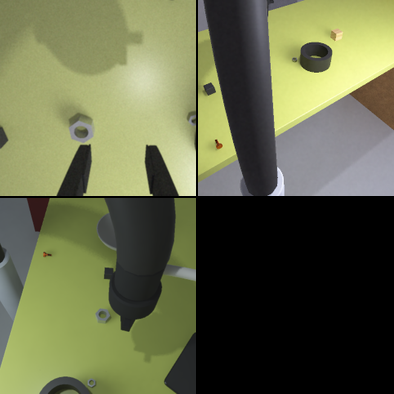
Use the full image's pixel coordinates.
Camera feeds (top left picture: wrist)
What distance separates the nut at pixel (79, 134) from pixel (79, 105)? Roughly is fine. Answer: Best guess: 43 mm.
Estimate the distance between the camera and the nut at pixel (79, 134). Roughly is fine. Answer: 297 mm or so.
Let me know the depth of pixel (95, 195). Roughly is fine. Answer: It's about 352 mm away.
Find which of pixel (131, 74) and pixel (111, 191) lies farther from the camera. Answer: Looks like pixel (111, 191).
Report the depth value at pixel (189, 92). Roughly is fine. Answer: 263 mm or so.
